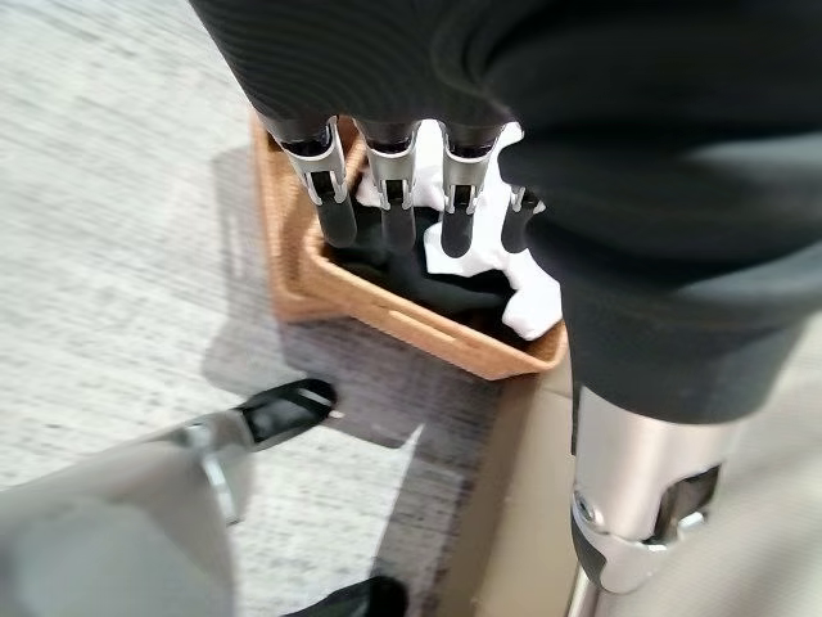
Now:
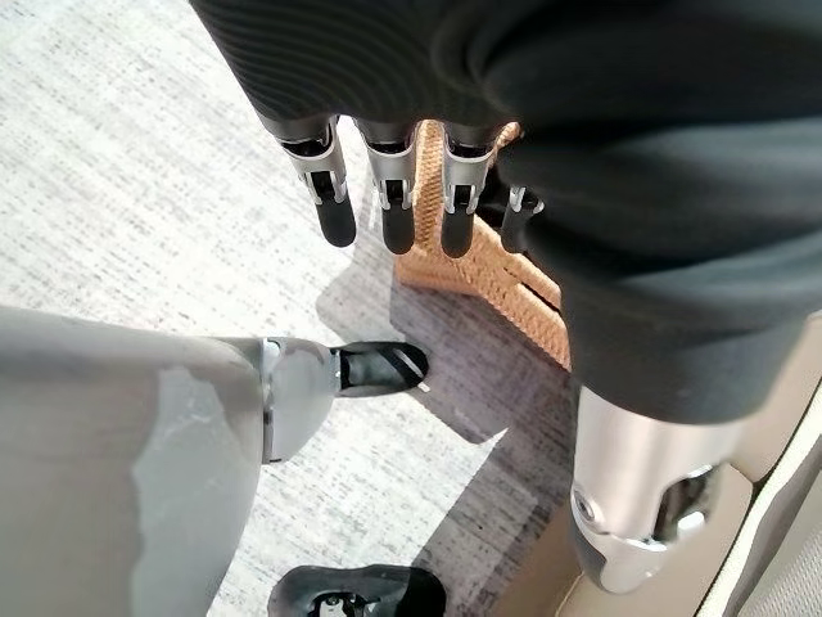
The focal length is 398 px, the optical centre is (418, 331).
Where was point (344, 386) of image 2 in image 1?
[256, 442]
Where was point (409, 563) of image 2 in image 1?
[365, 577]
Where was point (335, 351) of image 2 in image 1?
[239, 412]
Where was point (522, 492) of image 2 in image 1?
[448, 475]
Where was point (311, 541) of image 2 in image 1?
[264, 597]
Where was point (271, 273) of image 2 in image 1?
[142, 352]
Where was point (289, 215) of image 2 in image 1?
[144, 287]
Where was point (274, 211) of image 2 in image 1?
[124, 287]
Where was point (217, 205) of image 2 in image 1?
[56, 297]
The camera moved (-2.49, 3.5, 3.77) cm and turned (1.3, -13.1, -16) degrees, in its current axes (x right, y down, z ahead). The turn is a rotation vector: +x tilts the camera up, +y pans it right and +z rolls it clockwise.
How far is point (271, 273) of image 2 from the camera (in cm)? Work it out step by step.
Match in image 1: (142, 352)
Lens distortion: small
With the camera's turn undone = (142, 352) rotated by (-1.3, 13.1, 16) degrees = (262, 302)
Parallax in y = 302 - 273 = 29 px
Pixels from centre = 302 - 331 = -29 px
Depth = (focal length * move down - pixels from centre * move ahead) / parallax = (398 * 3.5 - (-29) * 3.77) / 29 = (1393 - (-109.33)) / 29 = 1502.33 / 29 = 51.8 cm
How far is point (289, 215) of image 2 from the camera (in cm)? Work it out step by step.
Match in image 1: (144, 287)
Lens distortion: small
With the camera's turn undone = (144, 287) rotated by (-1.3, 13.1, 16) degrees = (279, 247)
Parallax in y = 247 - 215 = 32 px
Pixels from centre = 247 - 331 = -84 px
Depth = (focal length * move down - pixels from centre * move ahead) / parallax = (398 * 3.5 - (-84) * 3.77) / 32 = (1393 - (-316.68)) / 32 = 1709.68 / 32 = 53.4 cm
